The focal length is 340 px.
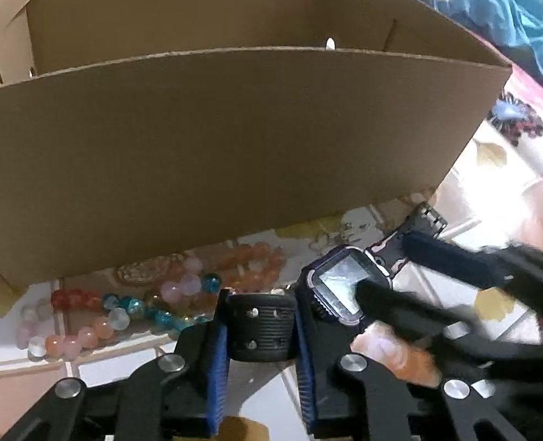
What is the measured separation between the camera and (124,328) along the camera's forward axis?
137 millimetres

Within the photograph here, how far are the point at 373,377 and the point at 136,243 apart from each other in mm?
123

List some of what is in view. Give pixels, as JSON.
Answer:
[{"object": "coloured glass bead bracelets", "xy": [128, 307]}]

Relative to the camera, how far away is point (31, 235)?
11.8cm

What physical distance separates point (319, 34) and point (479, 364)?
1.145 ft

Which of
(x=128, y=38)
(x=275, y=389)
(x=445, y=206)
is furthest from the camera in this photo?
(x=128, y=38)

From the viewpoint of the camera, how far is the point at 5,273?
0.428ft

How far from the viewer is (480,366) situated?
0.297ft

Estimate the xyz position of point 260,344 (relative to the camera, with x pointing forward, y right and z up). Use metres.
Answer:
(0.097, -0.003, -0.037)

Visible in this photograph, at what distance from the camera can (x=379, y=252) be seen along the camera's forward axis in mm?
187

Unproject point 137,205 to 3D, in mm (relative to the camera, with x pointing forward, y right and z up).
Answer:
(132, -55, 6)

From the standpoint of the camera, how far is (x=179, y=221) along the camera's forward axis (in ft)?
0.502

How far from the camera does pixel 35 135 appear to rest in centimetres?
8.5

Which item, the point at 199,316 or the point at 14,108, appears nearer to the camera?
the point at 14,108

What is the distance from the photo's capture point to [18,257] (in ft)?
0.411

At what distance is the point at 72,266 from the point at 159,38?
241 millimetres

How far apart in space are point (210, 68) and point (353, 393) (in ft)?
0.315

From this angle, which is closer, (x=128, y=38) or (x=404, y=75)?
(x=404, y=75)
